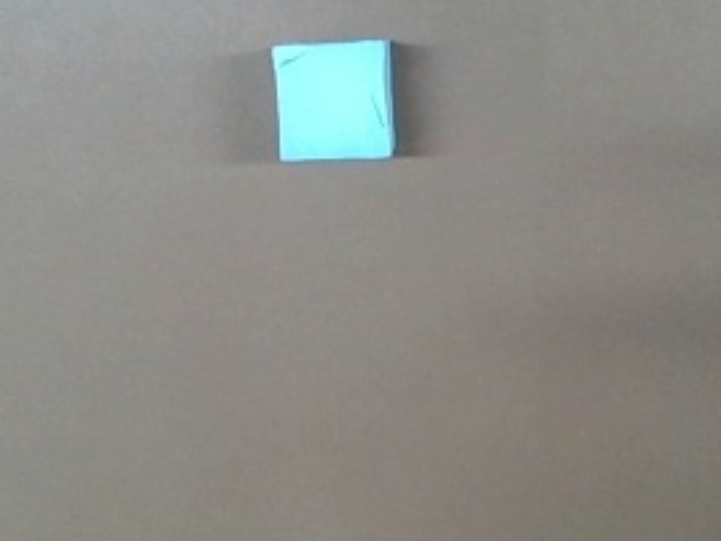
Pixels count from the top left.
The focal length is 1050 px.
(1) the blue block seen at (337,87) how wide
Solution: ~6.0 centimetres
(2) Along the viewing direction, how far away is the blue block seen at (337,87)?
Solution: ~54.8 centimetres
